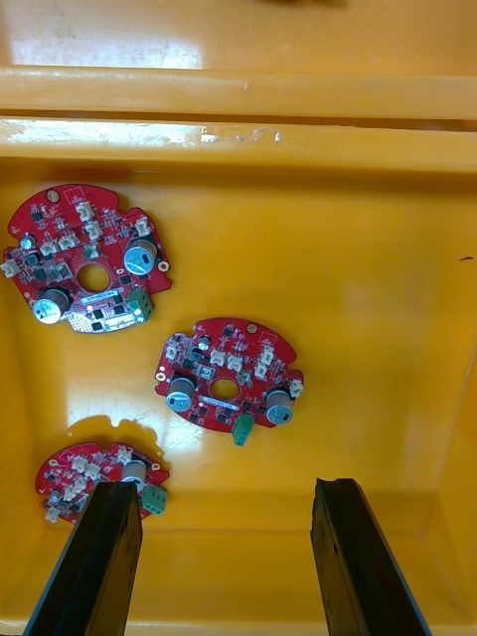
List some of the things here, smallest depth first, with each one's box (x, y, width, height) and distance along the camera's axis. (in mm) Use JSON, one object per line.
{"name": "yellow plastic bin", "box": [0, 0, 477, 636], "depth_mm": 186}
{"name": "red circuit board", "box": [1, 184, 171, 149], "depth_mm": 215}
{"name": "red circuit board", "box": [155, 318, 148, 114], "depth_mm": 240}
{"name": "red circuit board", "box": [35, 442, 135, 82], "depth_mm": 272}

